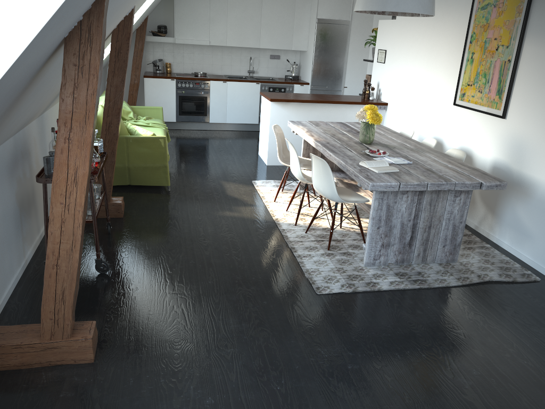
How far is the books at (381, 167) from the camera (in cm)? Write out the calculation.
Edge pixels: (359, 163), (399, 171)
True size: about 31.8 cm
Size in the image = sqrt((399 - 359)^2 + (171 - 163)^2) = 41 px
Focal length: about 470 px
Depth = focal length * true size / size in the image = 470 * 31.8 / 41 = 364.5 cm
